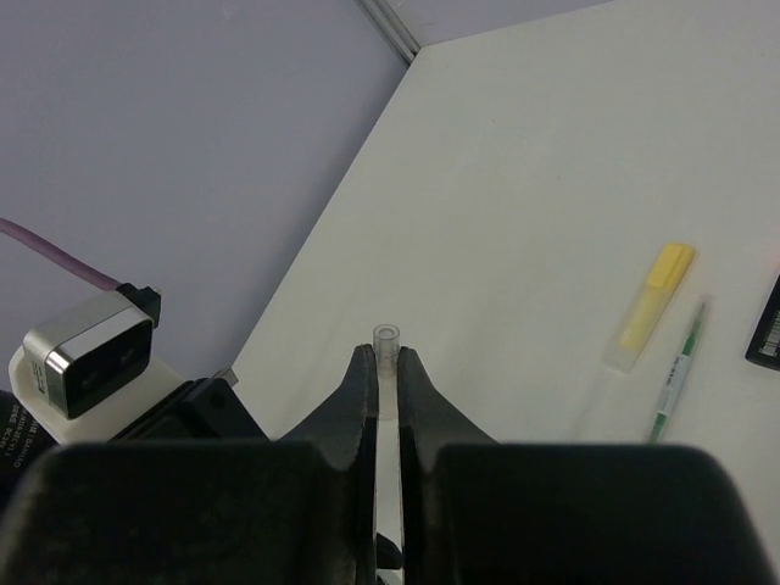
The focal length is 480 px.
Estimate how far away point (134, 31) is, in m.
0.601
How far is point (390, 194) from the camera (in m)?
0.701
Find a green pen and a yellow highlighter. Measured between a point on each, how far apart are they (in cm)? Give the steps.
Green pen: pixel (677, 379), depth ≈ 35.3 cm
Yellow highlighter: pixel (652, 306), depth ≈ 38.3 cm
Difference across the image ≈ 5.4 cm
Depth difference = 38.3 - 35.3 = 3.0 cm
Straight-line distance = √(difference across the image² + depth difference²) = √(5.4² + 3.0²) = 6.2 cm
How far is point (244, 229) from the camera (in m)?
0.755
